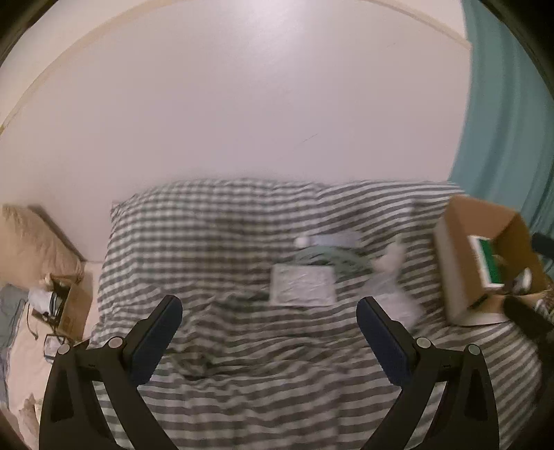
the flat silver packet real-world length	9.8 centimetres
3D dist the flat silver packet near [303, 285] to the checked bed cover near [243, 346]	12.5 centimetres
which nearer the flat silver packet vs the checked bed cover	the checked bed cover
